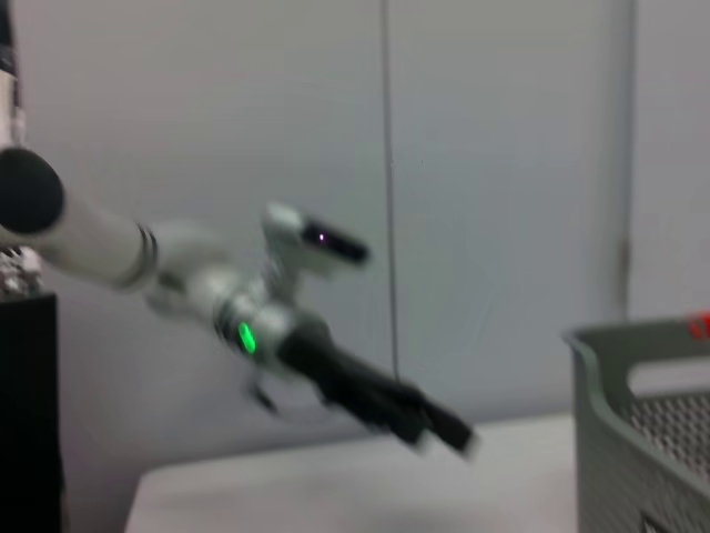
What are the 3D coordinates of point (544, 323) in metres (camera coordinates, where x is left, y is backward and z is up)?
(-0.236, -0.873, -0.071)

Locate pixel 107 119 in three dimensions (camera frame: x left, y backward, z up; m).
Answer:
(0.289, -0.768, 0.170)

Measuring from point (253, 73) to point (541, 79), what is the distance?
0.341 meters

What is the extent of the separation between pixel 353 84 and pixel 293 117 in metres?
0.080

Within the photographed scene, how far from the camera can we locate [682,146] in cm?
74.6

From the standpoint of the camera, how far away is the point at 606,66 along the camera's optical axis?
810 millimetres

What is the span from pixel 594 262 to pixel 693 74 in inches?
9.73

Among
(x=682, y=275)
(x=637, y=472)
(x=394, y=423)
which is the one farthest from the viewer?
(x=682, y=275)

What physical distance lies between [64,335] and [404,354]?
1.347 ft

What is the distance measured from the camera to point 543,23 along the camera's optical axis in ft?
2.604

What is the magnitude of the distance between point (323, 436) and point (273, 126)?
39.3 centimetres

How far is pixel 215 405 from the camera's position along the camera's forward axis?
0.840 m

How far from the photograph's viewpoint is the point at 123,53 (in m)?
0.760

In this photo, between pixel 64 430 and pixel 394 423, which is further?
pixel 64 430

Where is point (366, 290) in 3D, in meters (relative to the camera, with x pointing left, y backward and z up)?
(-0.005, -0.839, -0.026)

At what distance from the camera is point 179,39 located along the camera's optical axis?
0.762 metres

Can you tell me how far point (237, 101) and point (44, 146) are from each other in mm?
221

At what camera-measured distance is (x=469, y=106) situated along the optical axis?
2.651ft

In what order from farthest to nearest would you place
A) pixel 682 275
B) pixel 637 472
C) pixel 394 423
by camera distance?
pixel 682 275, pixel 394 423, pixel 637 472

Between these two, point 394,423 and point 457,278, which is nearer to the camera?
point 394,423

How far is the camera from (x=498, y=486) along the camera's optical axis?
0.683 metres

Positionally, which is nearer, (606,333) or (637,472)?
(637,472)

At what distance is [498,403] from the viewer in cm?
88.8
